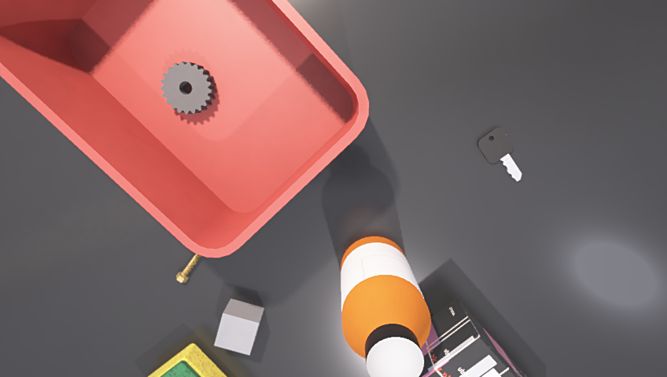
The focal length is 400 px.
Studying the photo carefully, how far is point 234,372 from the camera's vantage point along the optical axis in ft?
1.146

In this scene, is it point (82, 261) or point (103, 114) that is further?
point (82, 261)

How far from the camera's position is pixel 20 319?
340mm

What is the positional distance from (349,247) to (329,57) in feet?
0.527

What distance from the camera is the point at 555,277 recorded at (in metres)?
0.328

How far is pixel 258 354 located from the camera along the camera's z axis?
0.345m

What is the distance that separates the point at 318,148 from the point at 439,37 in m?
0.119

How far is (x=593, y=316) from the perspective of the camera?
335 millimetres

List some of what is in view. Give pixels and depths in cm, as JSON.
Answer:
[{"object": "bottle", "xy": [383, 309], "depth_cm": 22.7}, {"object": "key", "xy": [499, 150], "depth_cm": 30.3}, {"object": "bolt", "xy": [188, 269], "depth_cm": 32.3}, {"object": "gear", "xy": [179, 84], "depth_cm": 28.2}, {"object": "block", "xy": [239, 327], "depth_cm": 31.4}, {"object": "bin", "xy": [167, 148], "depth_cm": 30.4}]

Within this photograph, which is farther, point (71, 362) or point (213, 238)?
point (71, 362)

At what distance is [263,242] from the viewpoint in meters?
0.324

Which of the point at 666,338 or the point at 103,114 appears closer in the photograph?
the point at 103,114

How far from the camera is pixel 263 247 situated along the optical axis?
0.324 m

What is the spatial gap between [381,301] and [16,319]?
1.054 feet

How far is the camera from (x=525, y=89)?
0.296 metres

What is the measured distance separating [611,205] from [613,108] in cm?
7.5

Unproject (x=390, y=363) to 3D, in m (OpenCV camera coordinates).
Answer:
(0.030, 0.091, 0.208)

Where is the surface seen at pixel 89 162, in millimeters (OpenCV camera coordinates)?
(-190, -21, 311)
